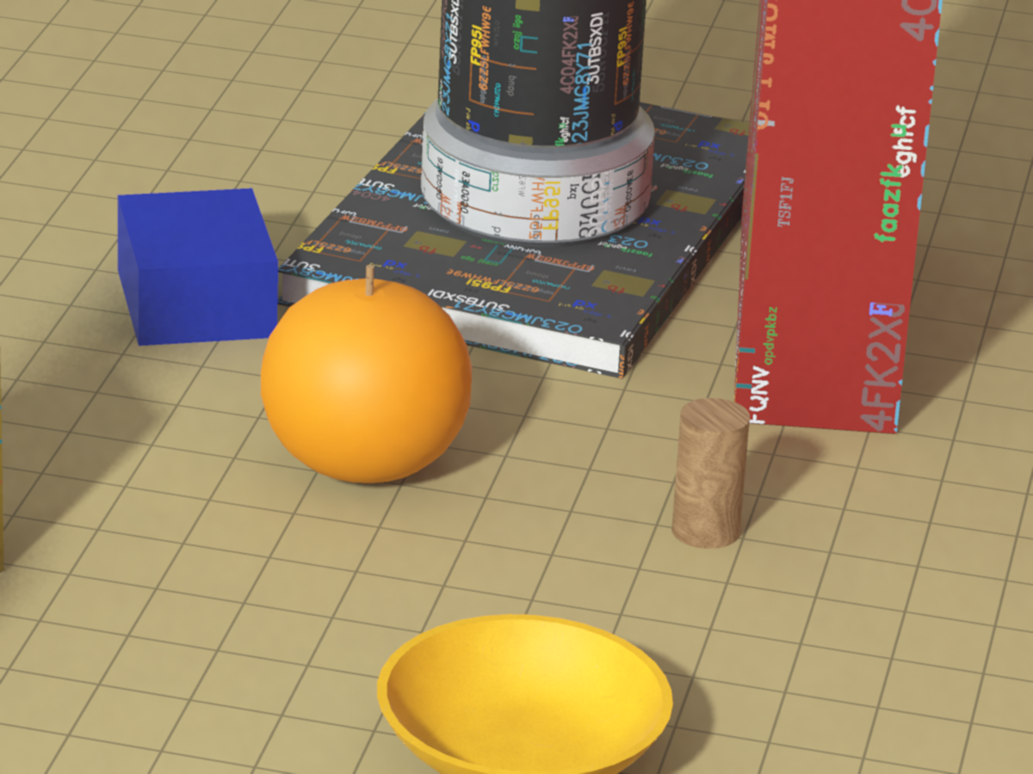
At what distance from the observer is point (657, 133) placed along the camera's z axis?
5.146ft

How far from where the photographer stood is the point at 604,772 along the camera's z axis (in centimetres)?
117.8

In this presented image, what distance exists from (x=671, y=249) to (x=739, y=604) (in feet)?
0.725

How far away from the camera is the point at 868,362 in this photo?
1.385 meters

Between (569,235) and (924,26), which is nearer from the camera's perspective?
(924,26)

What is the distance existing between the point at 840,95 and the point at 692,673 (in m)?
0.207

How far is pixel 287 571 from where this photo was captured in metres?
1.302

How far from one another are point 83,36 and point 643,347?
0.334 m

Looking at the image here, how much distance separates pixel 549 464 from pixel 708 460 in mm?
78

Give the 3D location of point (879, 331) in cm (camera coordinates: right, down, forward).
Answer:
(12.3, -1.9, 137.9)

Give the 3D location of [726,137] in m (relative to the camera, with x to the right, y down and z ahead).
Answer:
(0.081, -0.096, 1.569)

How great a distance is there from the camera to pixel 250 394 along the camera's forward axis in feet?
4.600

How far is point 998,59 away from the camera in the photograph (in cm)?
167.9

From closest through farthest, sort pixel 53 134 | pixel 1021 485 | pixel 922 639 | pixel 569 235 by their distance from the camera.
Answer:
1. pixel 922 639
2. pixel 1021 485
3. pixel 569 235
4. pixel 53 134

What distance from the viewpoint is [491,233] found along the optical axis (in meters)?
1.475

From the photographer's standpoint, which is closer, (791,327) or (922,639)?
(922,639)

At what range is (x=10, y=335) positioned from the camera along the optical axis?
1431 millimetres

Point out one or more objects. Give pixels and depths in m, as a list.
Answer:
- bowl [523,697]: 1.236 m
- cylinder [710,473]: 1.312 m
